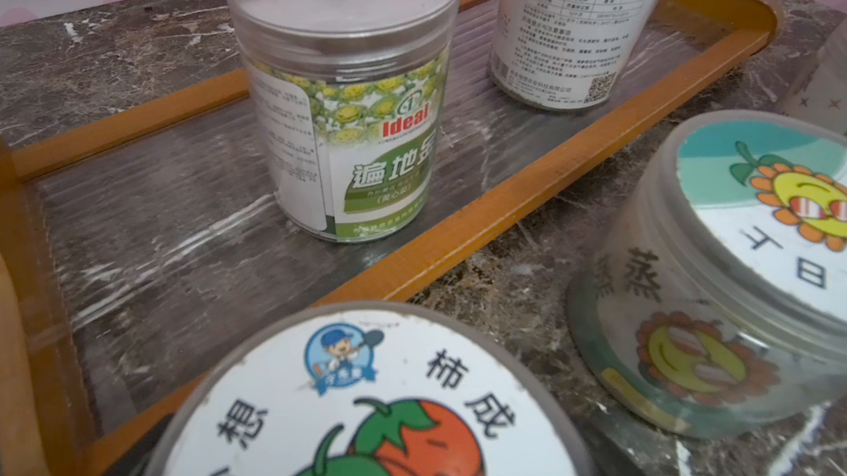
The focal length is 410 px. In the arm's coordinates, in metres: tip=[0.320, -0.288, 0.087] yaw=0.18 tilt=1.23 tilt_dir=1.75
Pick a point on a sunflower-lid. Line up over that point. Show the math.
Sunflower-lid: at (835, 235)
Spot straight below the gripper: (373, 435)
Error right in the picture ≈ 0.129 m
Error up in the picture ≈ 0.043 m
Picture right, in the arm's axes = (cos(yaw), sin(yaw)) = (cos(0.18), sin(0.18)) = (0.984, 0.179)
Picture up, in the arm's axes = (-sin(yaw), cos(yaw)) = (-0.179, 0.984)
Move = error right × picture right + error up × picture up = 0.129 × (0.984, 0.179) + 0.043 × (-0.179, 0.984) = (0.119, 0.065) m
New position = tip + move = (0.320, -0.288) + (0.119, 0.065) = (0.439, -0.223) m
Length of the move = √(0.119² + 0.065²) = 0.136 m
Lined up already (within 0.02 m)? 0.136 ≥ 0.02, so no
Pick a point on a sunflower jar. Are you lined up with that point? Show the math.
Sunflower jar: at (781, 266)
Spot straight below the gripper: (373, 435)
Error right in the picture ≈ 0.108 m
Error up in the picture ≈ 0.033 m
Picture right, in the arm's axes = (cos(yaw), sin(yaw)) = (cos(0.18), sin(0.18)) = (0.984, 0.179)
Picture up, in the arm's axes = (-sin(yaw), cos(yaw)) = (-0.179, 0.984)
Move = error right × picture right + error up × picture up = 0.108 × (0.984, 0.179) + 0.033 × (-0.179, 0.984) = (0.100, 0.052) m
New position = tip + move = (0.320, -0.288) + (0.100, 0.052) = (0.420, -0.236) m
Length of the move = √(0.100² + 0.052²) = 0.113 m
Lined up (within 0.02 m)? 0.113 ≥ 0.02, so no
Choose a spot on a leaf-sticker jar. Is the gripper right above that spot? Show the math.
Leaf-sticker jar: at (344, 2)
Spot straight below the gripper: (373, 435)
Error right in the picture ≈ -0.009 m
Error up in the picture ≈ 0.105 m
Picture right, in the arm's axes = (cos(yaw), sin(yaw)) = (cos(0.18), sin(0.18)) = (0.984, 0.179)
Picture up, in the arm's axes = (-sin(yaw), cos(yaw)) = (-0.179, 0.984)
Move = error right × picture right + error up × picture up = -0.009 × (0.984, 0.179) + 0.105 × (-0.179, 0.984) = (-0.028, 0.102) m
New position = tip + move = (0.320, -0.288) + (-0.028, 0.102) = (0.292, -0.186) m
Length of the move = √((-0.028)² + 0.102²) = 0.106 m
Lined up (within 0.02 m)? 0.106 ≥ 0.02, so no
